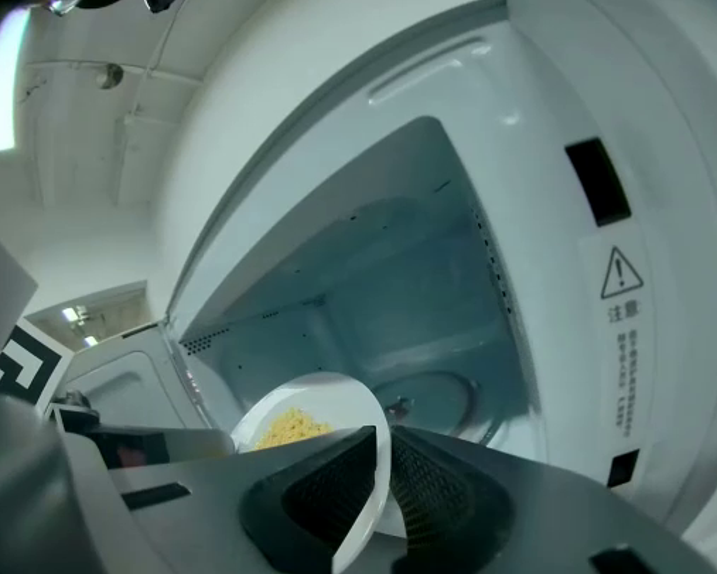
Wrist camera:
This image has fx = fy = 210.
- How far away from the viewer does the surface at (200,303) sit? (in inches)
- 5.4 inches
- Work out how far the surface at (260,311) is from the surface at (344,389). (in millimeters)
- 201 millimeters
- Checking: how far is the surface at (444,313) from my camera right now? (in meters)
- 0.311 meters
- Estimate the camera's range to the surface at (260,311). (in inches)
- 11.4 inches
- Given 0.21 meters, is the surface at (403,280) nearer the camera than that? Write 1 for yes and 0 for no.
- 0
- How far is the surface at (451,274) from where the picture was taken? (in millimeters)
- 296 millimeters
